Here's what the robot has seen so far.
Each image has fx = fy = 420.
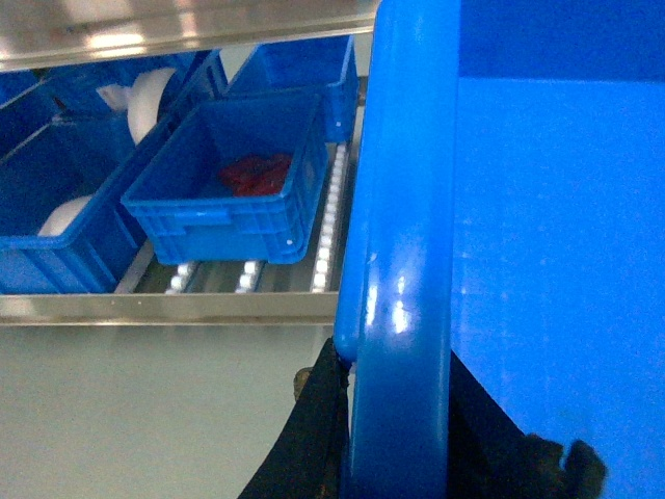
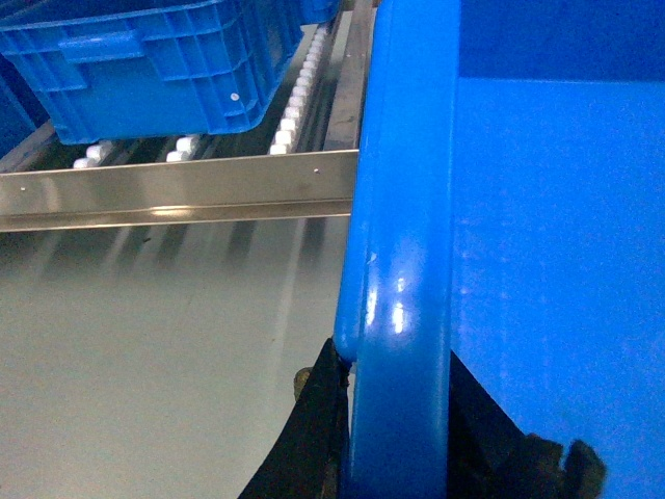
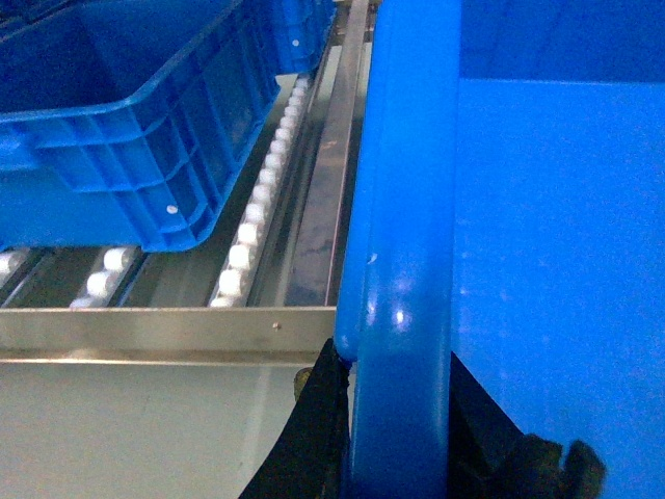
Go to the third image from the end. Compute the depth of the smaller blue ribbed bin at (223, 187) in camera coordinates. Roughly 1061 mm
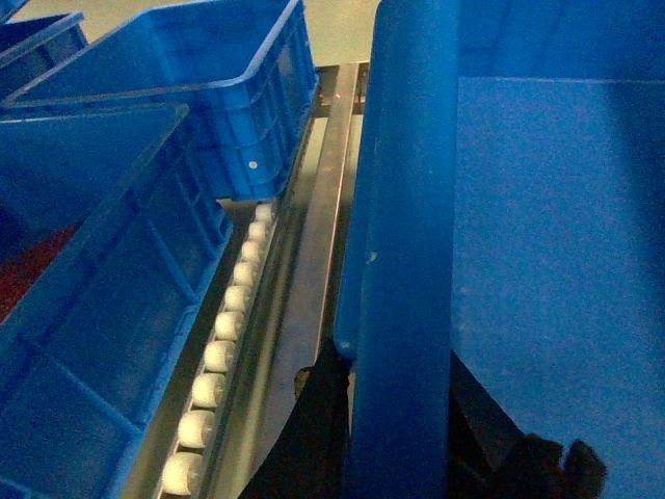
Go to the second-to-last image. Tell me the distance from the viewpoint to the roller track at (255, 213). Roughly 488 mm
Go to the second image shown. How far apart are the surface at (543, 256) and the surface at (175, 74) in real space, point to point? Roughly 509 mm
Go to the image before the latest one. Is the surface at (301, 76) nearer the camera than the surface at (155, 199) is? No
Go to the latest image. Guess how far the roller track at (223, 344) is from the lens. Roughly 419 mm
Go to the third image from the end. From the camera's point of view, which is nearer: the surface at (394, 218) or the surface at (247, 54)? The surface at (394, 218)
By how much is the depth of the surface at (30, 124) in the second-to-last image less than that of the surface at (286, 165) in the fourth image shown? 264 mm
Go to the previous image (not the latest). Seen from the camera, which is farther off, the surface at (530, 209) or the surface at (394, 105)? The surface at (530, 209)
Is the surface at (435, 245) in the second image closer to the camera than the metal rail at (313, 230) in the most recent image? Yes
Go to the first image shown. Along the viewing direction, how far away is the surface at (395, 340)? Roughly 71 mm
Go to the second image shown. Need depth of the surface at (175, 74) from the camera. Roughly 540 mm
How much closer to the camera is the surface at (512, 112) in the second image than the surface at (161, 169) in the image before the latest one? 117 mm
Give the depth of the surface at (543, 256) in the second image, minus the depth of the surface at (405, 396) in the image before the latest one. 162 mm
